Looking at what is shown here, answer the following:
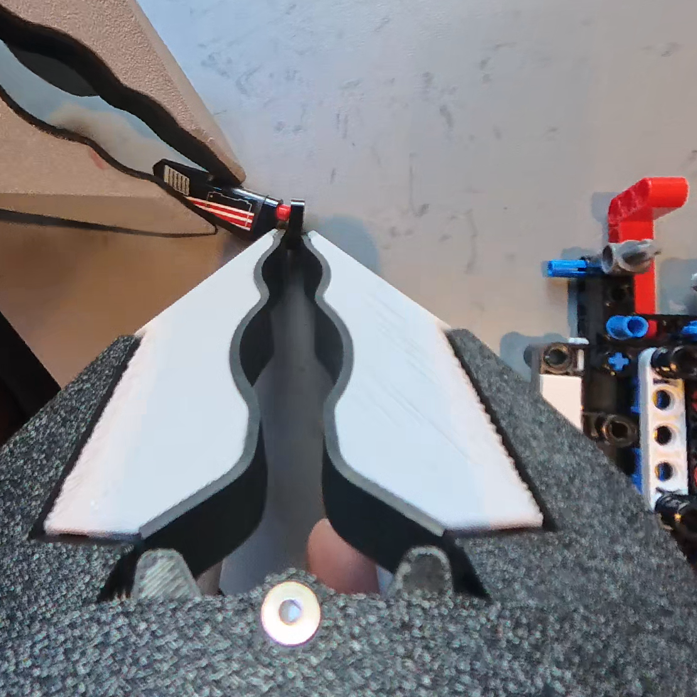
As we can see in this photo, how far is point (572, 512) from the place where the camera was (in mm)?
72

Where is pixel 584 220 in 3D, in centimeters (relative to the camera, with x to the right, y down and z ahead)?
(6.5, -3.7, 14.6)

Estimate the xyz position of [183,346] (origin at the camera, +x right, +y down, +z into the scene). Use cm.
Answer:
(-3.1, -0.1, 9.1)

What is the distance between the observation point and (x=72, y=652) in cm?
5.0

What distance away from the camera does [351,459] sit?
0.246 ft

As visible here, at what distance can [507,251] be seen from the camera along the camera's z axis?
0.15 meters

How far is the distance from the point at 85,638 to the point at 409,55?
0.16 meters

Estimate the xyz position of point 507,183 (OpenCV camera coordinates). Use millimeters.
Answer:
(45, -49, 147)

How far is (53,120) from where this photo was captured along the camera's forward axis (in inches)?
6.15

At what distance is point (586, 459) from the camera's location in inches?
3.11

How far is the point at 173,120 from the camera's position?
124 mm

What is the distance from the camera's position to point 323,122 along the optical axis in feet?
0.49

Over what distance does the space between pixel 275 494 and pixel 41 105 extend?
0.15 m

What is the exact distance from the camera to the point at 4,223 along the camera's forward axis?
0.16 meters

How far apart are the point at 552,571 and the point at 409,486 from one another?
0.061 feet
